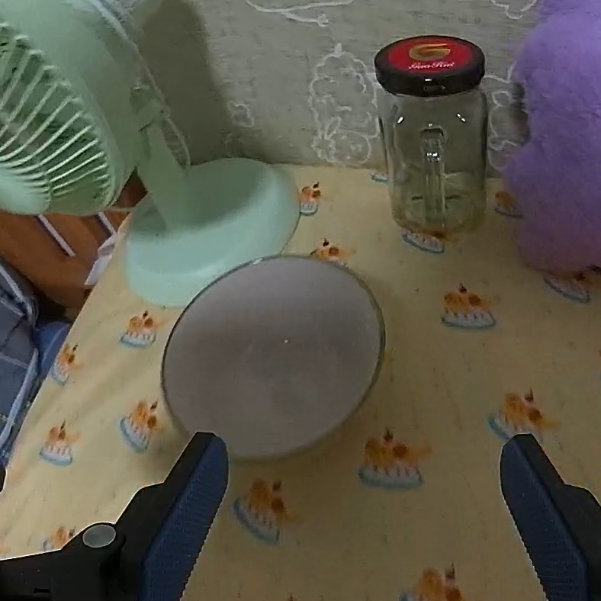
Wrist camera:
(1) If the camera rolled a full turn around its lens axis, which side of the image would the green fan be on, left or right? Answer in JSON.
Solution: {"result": "left"}
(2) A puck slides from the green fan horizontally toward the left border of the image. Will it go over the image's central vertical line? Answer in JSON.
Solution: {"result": "no"}
